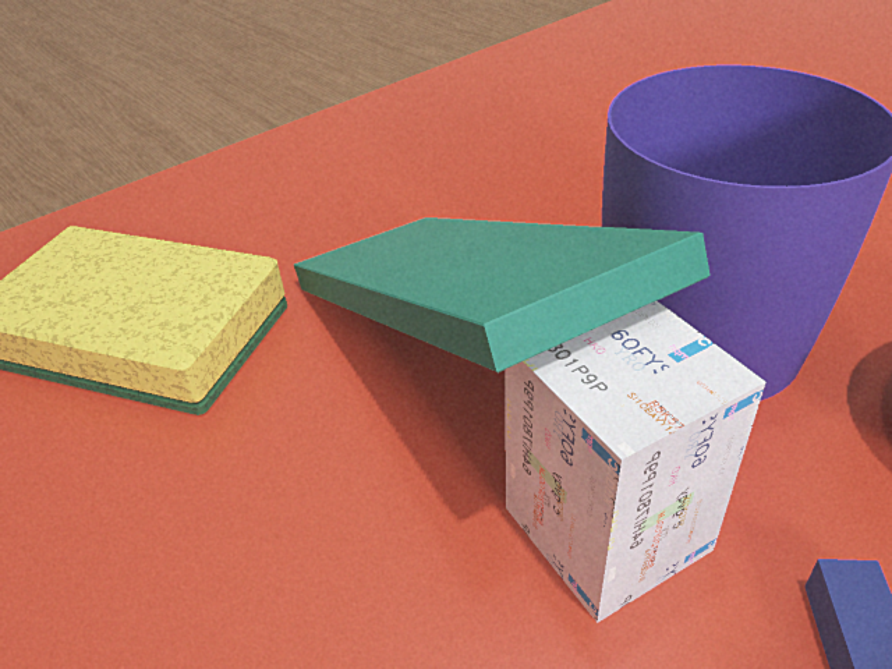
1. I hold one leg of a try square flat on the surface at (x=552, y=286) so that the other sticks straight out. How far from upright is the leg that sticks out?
Roughly 25°
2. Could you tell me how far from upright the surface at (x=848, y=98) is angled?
Roughly 1°
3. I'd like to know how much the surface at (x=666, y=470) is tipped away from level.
Roughly 90°
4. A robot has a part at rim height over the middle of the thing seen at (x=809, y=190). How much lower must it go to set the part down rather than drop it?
Roughly 9.3 cm
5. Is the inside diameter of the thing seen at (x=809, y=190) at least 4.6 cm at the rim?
Yes
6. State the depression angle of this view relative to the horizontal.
Roughly 41°
